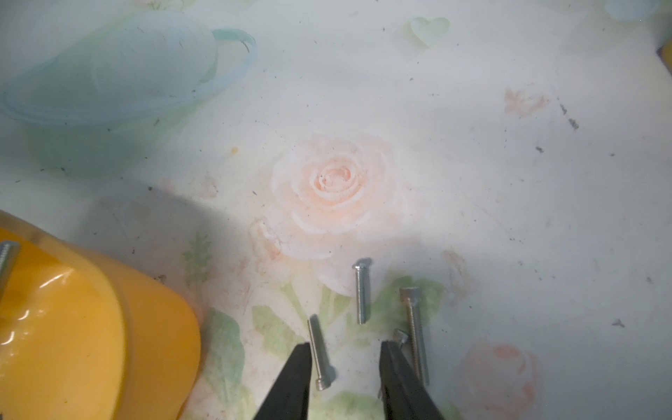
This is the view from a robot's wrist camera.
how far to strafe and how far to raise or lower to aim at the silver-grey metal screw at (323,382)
1.0 cm left; 4.9 cm down
